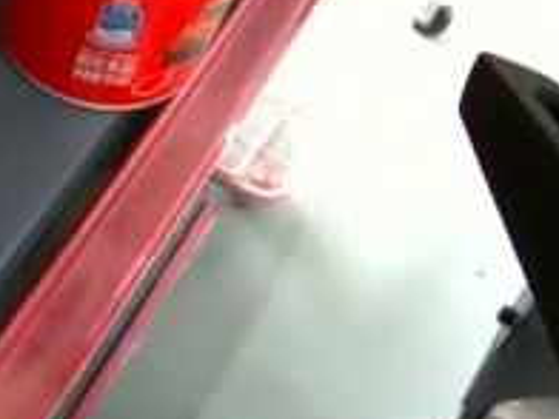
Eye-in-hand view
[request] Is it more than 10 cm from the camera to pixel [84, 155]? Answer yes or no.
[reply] Yes
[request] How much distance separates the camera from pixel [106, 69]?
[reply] 24.8 cm
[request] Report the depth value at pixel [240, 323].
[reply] 125.3 cm
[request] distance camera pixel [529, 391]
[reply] 49.2 cm
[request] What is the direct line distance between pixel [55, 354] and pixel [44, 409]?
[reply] 1.5 cm
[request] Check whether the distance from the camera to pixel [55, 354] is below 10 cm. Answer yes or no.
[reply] No
